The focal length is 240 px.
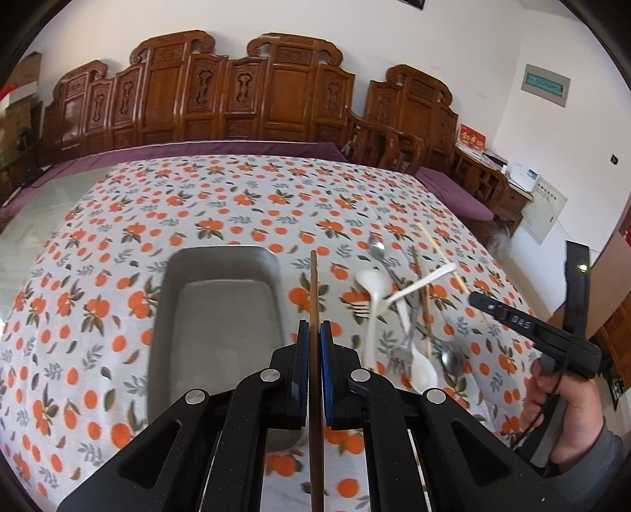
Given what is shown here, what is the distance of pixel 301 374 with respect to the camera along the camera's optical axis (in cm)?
7.6

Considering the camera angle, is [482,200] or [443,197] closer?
[443,197]

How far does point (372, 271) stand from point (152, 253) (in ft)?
1.040

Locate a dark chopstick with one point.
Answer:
(314, 291)

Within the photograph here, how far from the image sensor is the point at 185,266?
9.87 inches

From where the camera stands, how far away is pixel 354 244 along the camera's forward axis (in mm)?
397

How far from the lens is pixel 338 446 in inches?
6.88

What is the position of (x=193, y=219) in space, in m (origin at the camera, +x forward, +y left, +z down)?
(0.369, 0.207, -0.082)

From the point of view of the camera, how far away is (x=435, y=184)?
1061 mm

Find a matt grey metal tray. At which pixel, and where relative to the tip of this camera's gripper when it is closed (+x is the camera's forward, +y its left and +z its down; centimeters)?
[215, 314], offset (11.9, 11.0, 1.7)

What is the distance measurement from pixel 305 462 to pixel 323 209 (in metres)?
0.415

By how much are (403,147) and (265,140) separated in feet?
2.336

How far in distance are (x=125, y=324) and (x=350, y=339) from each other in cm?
26.3

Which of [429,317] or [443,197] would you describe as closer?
[429,317]

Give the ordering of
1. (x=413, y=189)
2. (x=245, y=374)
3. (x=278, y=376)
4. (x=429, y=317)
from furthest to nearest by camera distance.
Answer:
(x=413, y=189) > (x=429, y=317) > (x=245, y=374) > (x=278, y=376)

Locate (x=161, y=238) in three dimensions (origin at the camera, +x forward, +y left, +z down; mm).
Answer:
(321, 240, -46)

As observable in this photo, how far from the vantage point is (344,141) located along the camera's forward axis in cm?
120.3

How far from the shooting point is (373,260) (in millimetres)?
377

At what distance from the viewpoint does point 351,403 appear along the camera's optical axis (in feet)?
0.214
